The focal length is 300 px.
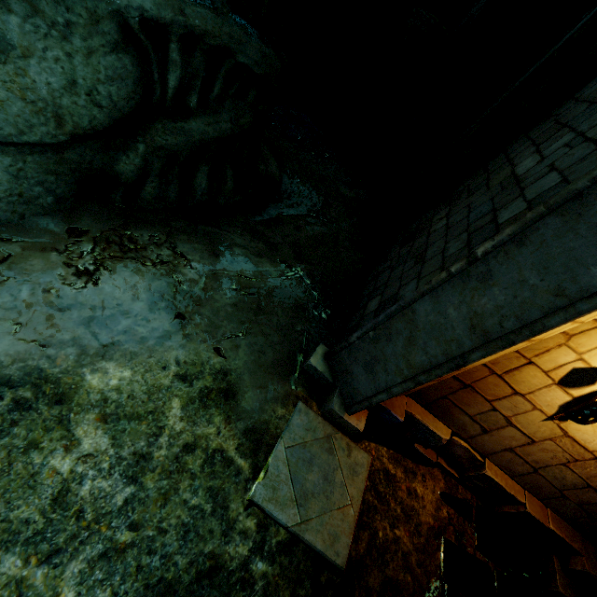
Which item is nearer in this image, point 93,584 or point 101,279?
point 93,584

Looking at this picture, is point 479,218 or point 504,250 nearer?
point 504,250

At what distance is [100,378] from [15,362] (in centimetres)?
61

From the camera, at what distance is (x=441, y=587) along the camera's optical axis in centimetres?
322

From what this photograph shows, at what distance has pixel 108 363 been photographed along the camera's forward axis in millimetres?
2727

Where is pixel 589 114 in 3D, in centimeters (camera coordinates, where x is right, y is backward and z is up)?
(345, -355, 219)

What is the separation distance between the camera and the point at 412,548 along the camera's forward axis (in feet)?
10.7

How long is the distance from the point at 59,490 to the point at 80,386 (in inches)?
29.5

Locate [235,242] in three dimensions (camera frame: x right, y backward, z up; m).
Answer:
(-0.95, -4.48, 0.85)

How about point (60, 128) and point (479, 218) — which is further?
point (479, 218)

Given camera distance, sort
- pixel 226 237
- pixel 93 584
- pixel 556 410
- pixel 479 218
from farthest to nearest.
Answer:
pixel 226 237 → pixel 479 218 → pixel 556 410 → pixel 93 584

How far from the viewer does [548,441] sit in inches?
129

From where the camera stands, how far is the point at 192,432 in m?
2.76

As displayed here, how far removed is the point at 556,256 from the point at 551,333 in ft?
2.87

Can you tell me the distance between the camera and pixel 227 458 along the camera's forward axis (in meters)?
2.78

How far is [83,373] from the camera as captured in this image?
2.59 m

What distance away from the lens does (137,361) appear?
285 centimetres

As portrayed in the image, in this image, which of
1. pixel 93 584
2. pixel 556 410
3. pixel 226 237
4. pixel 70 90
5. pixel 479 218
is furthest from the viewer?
pixel 226 237

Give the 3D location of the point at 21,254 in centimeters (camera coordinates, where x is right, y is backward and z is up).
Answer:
(-266, -287, 43)

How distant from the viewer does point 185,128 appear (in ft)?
12.2

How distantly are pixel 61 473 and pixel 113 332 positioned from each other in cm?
118

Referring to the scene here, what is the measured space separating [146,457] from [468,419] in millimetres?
3459

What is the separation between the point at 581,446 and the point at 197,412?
13.1 ft
